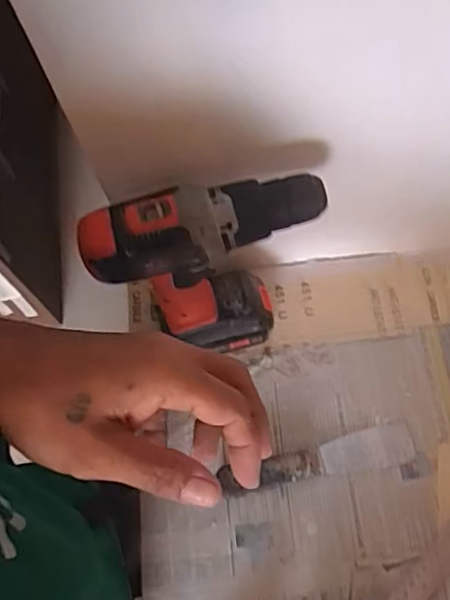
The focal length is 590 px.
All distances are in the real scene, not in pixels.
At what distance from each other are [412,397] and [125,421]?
374 millimetres

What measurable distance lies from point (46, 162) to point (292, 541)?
121.8 cm

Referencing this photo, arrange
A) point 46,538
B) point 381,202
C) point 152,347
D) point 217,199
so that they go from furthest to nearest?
point 381,202
point 217,199
point 46,538
point 152,347

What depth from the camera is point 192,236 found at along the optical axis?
0.451m

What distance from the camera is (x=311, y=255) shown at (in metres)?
0.667

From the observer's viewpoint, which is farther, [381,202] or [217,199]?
[381,202]

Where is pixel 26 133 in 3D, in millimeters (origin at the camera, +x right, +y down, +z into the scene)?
(-445, -378, 1492)

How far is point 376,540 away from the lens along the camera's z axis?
540mm

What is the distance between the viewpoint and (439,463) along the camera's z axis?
1.850 feet

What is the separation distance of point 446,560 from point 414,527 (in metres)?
0.042

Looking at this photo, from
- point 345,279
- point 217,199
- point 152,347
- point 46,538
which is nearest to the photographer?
point 152,347

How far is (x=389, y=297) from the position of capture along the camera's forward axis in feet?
2.107

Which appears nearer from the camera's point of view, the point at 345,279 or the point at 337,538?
the point at 337,538

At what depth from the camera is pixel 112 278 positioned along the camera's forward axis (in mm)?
481

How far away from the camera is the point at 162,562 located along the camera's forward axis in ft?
1.837

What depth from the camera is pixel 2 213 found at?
1.567 meters

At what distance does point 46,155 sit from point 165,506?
1.131m

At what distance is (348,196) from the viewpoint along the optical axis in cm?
57.9

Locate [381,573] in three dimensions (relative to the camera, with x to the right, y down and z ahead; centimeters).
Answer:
(14.9, 26.0, 52.6)

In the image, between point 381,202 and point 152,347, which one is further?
point 381,202

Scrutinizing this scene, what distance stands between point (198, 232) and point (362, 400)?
0.269 metres

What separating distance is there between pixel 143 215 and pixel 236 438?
19.5 centimetres

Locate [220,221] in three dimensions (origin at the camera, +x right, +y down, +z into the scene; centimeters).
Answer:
(0.0, -5.7, 44.9)
